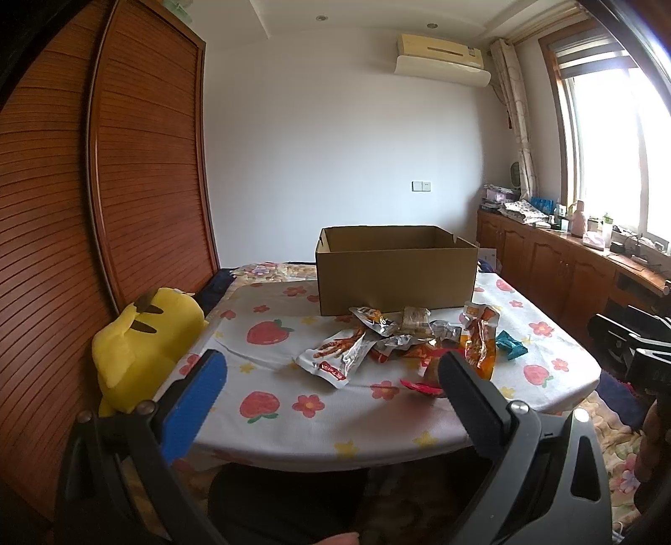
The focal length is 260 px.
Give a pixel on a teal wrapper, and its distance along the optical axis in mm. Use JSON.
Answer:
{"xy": [510, 345], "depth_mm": 317}

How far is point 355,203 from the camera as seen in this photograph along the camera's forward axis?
2.121 metres

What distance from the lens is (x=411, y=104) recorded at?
1.772 meters

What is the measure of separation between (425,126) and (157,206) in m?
2.089

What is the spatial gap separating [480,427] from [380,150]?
2.215m

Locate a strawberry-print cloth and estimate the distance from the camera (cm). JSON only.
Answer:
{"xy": [294, 403], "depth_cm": 28.0}

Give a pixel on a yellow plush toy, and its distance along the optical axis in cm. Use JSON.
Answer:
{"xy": [143, 348], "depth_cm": 49.1}

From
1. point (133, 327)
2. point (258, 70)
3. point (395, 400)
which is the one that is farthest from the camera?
point (258, 70)

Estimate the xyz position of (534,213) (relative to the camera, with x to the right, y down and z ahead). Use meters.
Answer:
(1.520, -0.489, 1.462)

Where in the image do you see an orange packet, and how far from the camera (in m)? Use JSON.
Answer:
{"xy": [480, 344], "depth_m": 0.323}

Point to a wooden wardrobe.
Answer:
[105,189]

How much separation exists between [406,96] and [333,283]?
2.131 m

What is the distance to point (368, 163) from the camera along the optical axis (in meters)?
1.992

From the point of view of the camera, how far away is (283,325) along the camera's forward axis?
45.4 centimetres

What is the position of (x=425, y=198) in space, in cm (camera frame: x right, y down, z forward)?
(80.8, -69.9, 209.4)

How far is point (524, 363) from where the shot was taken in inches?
11.50

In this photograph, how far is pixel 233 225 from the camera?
7.144 ft

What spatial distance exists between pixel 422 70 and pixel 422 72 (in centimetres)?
5.0

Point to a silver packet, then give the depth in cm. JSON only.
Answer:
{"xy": [336, 356], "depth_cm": 33.7}

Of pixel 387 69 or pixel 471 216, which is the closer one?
pixel 387 69

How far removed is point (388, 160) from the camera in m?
1.978

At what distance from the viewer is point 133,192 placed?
617 mm

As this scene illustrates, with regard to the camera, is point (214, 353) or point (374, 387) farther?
point (374, 387)
